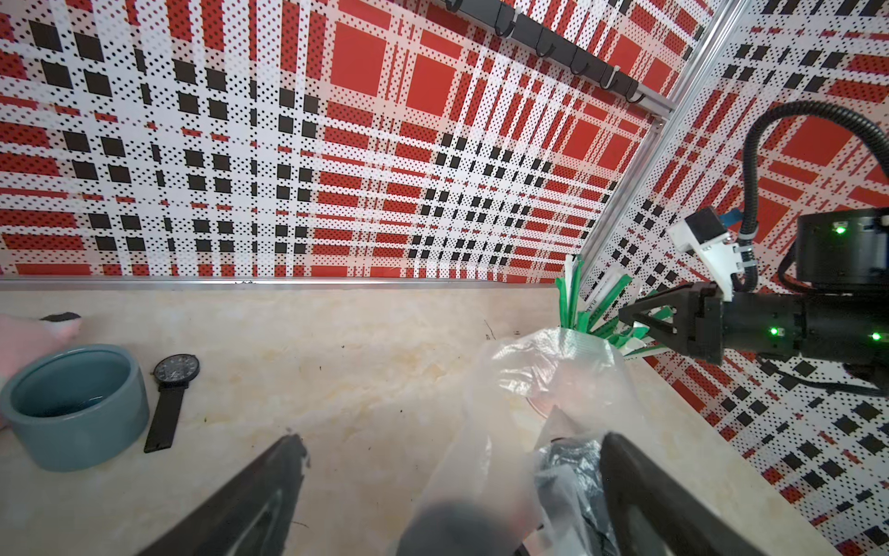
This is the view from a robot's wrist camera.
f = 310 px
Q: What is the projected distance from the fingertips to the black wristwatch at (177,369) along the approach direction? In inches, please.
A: Approximately 8.4 in.
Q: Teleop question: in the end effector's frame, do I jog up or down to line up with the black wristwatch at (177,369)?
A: For pointing at the black wristwatch at (177,369), the required vertical shift in the end effector's frame is down.
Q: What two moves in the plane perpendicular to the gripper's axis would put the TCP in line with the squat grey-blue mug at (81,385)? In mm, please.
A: It's 339 mm left and 126 mm down in the gripper's frame.
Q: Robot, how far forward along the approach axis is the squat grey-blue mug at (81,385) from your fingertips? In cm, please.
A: About 15.1 cm, forward only.
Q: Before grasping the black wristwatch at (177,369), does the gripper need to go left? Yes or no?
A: Yes.
